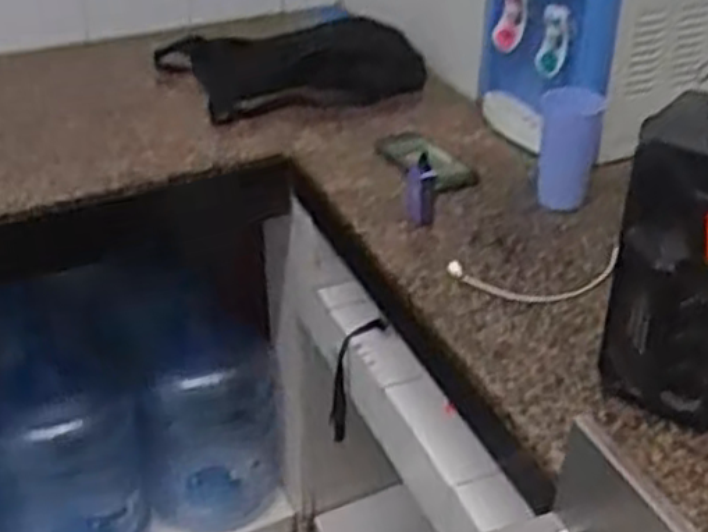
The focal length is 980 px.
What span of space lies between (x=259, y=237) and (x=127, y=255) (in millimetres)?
220

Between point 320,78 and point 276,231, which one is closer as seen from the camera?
point 276,231

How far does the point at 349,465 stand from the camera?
1.868 m

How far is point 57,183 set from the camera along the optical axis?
53.93 inches

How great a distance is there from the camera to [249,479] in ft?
6.007

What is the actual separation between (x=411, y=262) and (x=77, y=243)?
0.500m

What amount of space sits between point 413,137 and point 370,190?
0.377 ft

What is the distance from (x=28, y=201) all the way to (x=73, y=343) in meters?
0.432

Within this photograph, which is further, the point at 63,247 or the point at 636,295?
the point at 63,247

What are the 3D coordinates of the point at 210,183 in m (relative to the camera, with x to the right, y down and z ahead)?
(-0.211, -0.122, 1.461)

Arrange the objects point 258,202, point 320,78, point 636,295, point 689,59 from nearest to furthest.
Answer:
point 636,295 < point 689,59 < point 258,202 < point 320,78

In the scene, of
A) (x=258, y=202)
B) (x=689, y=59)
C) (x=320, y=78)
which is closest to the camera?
(x=689, y=59)

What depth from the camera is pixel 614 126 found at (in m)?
1.433

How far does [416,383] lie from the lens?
1.274m

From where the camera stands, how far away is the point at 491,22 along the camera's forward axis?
4.995 feet

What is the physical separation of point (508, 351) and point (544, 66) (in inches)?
20.76

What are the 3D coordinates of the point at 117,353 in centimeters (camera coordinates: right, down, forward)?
(-40.9, 15.1, 170.8)

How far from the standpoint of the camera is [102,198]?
1388 mm

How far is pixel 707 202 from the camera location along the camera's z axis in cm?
81.0

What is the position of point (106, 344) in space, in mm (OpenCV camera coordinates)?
(-427, 136, 1702)

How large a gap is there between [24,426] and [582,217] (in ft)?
3.260

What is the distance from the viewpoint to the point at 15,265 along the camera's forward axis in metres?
1.330

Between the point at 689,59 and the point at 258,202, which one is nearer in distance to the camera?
the point at 689,59
